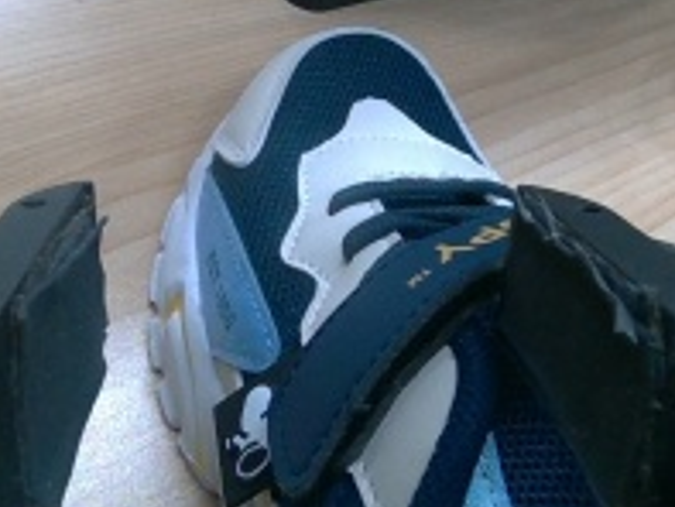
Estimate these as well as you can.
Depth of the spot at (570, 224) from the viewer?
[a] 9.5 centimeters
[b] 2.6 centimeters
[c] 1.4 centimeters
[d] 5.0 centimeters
[a]
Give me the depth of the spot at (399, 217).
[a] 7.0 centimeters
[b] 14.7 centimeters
[b]
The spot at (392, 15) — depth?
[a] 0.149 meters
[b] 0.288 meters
[b]
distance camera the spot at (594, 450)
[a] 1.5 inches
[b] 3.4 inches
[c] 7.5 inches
[b]
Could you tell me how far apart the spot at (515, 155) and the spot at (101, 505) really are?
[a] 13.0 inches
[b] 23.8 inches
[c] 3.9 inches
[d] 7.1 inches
[d]
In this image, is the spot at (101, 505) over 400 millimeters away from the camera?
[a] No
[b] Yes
[a]
